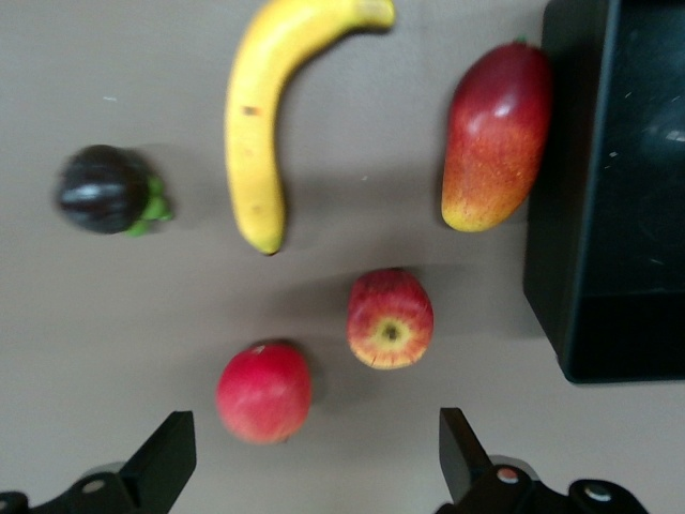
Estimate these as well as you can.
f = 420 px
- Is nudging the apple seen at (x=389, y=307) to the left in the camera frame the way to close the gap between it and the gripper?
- Yes.
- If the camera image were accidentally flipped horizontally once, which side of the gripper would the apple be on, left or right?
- Left.
